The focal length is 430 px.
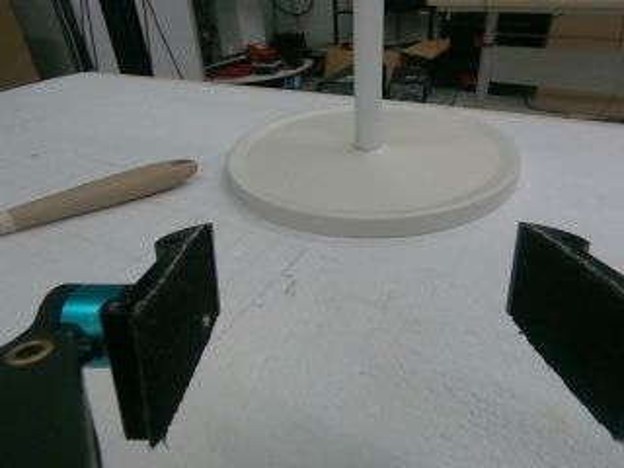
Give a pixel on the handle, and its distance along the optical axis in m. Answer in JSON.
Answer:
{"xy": [53, 207], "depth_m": 0.264}

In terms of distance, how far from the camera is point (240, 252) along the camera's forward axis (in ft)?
0.75

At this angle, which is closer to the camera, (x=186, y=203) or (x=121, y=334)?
(x=121, y=334)

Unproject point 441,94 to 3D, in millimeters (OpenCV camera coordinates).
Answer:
(812, -873, 2629)

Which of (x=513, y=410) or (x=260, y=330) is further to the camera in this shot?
(x=260, y=330)

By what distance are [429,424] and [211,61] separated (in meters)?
3.17

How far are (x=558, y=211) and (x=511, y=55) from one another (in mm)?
1793

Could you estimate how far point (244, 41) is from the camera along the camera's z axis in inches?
118.14

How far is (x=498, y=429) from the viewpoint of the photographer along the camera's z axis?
13.6 centimetres

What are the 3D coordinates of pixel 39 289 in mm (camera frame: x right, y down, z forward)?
(-136, 28, 213)

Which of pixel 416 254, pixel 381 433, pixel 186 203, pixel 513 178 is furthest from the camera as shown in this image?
pixel 186 203

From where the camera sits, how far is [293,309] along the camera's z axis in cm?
18.9

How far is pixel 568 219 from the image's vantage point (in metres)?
0.23

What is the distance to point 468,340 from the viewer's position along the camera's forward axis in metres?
0.17

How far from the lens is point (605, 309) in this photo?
71 mm

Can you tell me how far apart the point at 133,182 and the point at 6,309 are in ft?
0.35

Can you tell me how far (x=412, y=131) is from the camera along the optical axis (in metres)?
0.33

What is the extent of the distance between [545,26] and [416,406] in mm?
2498
